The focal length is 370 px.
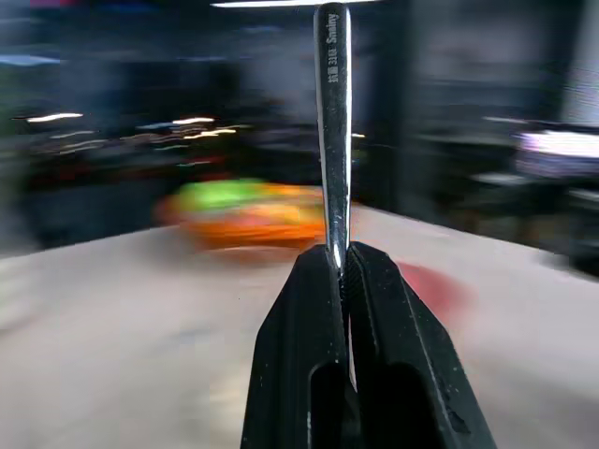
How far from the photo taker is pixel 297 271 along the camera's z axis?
8.0cm

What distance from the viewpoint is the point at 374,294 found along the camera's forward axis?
7.1 cm

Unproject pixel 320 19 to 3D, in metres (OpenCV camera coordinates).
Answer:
(0.005, -0.059, 0.103)

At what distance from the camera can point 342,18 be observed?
0.10 metres

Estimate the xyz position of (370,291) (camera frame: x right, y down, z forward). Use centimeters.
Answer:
(1.3, 1.2, 7.2)

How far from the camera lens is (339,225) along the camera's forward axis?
10.3 centimetres

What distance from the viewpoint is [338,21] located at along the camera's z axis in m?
0.10

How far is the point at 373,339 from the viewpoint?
62 millimetres

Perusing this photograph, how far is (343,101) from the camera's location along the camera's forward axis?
10.2cm

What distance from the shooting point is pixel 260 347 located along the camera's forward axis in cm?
6.6

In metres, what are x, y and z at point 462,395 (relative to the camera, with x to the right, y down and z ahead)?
(0.025, 0.026, 0.057)

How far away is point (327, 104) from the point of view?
0.10m
